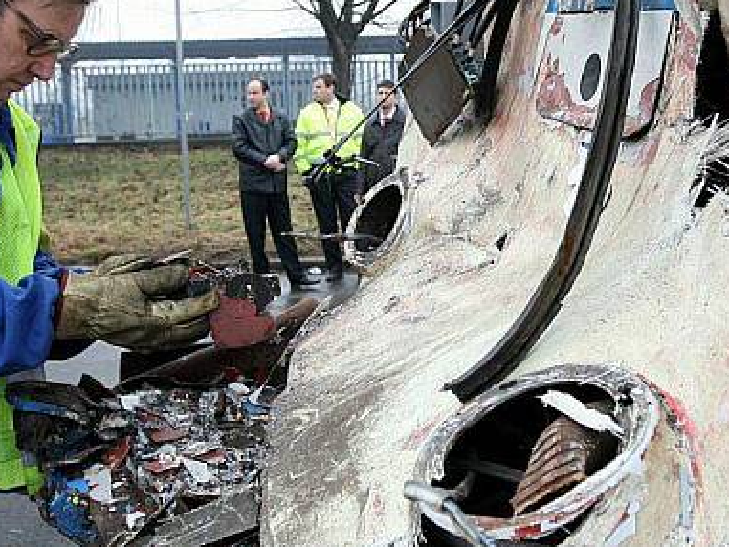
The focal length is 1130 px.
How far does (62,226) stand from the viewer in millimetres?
13613

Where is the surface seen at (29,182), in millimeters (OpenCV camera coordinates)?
(-758, -209, 2650)

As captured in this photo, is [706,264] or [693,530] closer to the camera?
[693,530]

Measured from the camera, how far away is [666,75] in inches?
76.0

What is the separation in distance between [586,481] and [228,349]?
6.13 ft

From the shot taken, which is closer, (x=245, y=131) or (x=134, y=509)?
(x=134, y=509)

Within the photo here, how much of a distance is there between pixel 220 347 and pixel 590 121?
1.22 metres

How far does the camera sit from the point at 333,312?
2756mm

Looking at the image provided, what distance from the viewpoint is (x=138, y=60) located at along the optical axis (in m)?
21.5

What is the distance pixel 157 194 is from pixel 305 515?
1428 cm

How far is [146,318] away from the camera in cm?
248

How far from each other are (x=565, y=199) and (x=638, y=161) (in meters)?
0.34

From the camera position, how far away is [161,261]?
262 cm

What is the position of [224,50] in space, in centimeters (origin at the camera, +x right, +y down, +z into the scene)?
(-301, -483, 2470)

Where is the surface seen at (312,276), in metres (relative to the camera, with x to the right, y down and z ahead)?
(-0.38, 0.02, 8.63)

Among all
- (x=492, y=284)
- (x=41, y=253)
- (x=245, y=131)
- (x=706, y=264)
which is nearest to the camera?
(x=706, y=264)

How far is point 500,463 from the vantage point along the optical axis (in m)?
1.64

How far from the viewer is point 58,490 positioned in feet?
8.30

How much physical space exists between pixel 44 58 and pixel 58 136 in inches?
728

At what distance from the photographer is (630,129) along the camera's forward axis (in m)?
2.05

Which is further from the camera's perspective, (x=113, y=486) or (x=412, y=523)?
(x=113, y=486)

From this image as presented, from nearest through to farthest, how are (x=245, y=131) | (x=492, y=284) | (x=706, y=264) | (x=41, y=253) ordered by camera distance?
1. (x=706, y=264)
2. (x=492, y=284)
3. (x=41, y=253)
4. (x=245, y=131)

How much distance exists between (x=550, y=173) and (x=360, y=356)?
0.60m
